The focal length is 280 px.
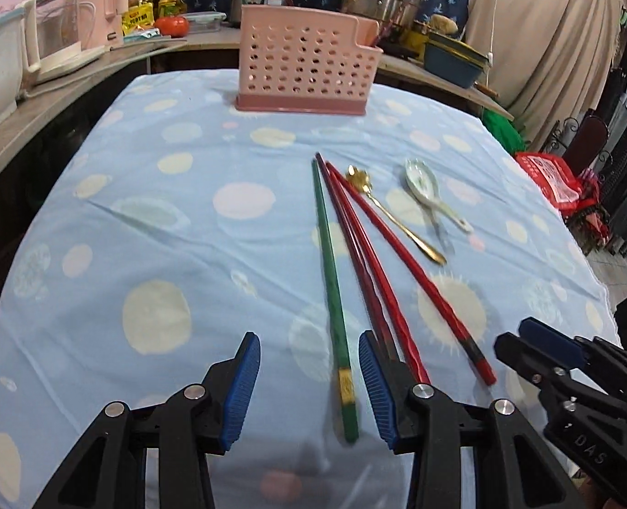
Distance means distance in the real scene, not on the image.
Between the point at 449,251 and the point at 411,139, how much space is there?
199mm

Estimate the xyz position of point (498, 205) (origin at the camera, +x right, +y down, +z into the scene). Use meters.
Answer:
(0.231, -0.063, 0.292)

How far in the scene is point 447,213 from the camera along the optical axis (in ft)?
0.75

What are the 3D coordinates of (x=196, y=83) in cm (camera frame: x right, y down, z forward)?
(-19.6, -29.2, 38.6)

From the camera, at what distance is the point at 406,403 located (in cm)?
7.2

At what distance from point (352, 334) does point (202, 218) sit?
0.13 m

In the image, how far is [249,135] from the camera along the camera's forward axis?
0.926 feet

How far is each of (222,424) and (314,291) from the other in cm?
11.7

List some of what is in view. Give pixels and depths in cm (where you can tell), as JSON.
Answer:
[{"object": "red bag", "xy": [550, 179]}, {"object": "gold spoon", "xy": [359, 180], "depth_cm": 25.2}, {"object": "dotted blue tablecloth", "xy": [170, 223], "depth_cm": 18.9}, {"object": "pink perforated utensil holder", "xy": [305, 65], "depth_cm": 29.4}, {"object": "white blender jug", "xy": [56, 27]}, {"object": "blue basin", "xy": [452, 60], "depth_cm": 62.8}]

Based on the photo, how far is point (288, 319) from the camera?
161 millimetres

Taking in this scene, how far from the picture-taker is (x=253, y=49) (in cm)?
26.7

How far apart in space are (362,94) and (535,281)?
0.33 meters

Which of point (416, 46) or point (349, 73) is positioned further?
point (416, 46)

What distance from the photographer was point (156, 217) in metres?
0.19

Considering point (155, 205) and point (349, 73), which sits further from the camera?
point (349, 73)

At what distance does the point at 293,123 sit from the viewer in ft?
1.03

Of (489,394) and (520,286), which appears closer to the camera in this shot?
(489,394)

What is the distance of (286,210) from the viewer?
217 millimetres
